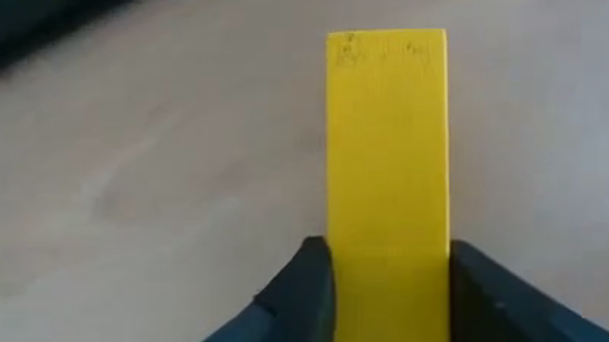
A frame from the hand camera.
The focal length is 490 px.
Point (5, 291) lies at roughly 4.7 in from the camera.
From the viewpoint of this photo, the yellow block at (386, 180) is 3.7 in away.
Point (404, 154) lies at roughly 3.7 in from the camera.
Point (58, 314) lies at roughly 4.6 in from the camera.
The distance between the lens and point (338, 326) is 3.7 in.
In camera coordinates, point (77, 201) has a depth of 4.5 in.
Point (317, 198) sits 4.3 in from the camera.
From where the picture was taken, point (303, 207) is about 4.4 in away.
